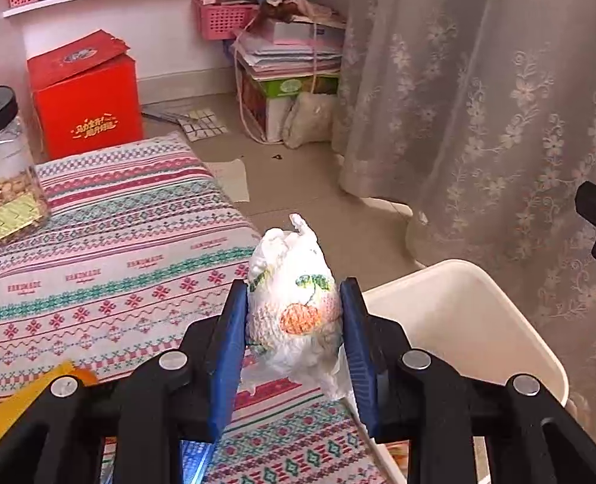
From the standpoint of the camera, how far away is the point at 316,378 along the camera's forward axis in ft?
0.381

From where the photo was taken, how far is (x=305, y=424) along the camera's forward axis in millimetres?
269

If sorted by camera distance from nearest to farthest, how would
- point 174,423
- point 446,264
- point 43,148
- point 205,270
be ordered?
point 174,423 < point 205,270 < point 446,264 < point 43,148

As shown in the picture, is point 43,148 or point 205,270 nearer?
point 205,270

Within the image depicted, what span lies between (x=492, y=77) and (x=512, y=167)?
148 millimetres

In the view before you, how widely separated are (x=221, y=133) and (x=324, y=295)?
3.331ft

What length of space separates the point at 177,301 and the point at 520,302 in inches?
20.97

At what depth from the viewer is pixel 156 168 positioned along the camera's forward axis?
0.471 m

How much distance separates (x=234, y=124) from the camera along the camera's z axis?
42.60 inches

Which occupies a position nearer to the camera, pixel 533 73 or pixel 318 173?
pixel 533 73

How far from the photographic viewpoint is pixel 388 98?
66.5cm

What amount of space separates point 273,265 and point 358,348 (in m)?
0.040

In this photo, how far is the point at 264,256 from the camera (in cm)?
12.1

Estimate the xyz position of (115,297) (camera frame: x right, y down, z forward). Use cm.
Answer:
(-17.9, 5.9, 32.9)

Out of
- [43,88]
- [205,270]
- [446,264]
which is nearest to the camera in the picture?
[205,270]

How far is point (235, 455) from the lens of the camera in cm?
24.7

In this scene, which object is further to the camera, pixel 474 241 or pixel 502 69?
pixel 474 241

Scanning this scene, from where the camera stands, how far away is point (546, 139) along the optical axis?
446mm

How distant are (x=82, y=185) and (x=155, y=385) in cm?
45.2

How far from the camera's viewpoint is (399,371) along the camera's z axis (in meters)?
0.078

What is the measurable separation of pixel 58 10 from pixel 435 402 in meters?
1.255

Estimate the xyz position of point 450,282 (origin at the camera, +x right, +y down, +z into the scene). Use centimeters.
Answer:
(18.1, 5.1, 41.3)

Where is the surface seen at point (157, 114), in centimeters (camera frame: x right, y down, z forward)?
(-46.3, -40.7, 108.5)
